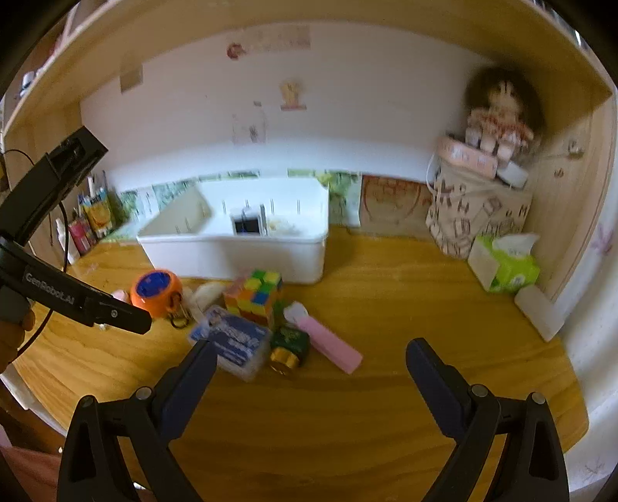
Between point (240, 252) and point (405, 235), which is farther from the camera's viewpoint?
point (405, 235)

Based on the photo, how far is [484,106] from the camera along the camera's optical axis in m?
0.34

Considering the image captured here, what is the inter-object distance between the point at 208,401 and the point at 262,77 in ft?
1.74

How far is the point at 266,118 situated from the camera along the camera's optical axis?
425 millimetres

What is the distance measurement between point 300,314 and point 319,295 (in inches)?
2.66

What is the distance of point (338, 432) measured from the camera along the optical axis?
0.582 feet

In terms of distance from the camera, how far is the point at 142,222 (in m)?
0.55

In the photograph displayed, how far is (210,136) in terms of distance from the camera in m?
0.45

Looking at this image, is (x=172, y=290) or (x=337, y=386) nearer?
(x=337, y=386)

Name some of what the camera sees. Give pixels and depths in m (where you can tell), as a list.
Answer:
- doll (499,120)
- patterned bag (471,209): 0.342 m
- blue-label case (231,340): 0.230 m

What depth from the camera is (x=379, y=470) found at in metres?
0.14

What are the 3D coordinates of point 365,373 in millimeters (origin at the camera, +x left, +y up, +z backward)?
(-62, -132, -231)

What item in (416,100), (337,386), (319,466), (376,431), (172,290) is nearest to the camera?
(319,466)

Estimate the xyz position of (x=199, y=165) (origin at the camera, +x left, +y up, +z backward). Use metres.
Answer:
(0.249, 0.202, -0.484)

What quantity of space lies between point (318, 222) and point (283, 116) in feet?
0.77

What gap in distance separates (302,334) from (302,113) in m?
0.40

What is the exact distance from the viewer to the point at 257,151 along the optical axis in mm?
465

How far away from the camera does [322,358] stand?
247 millimetres
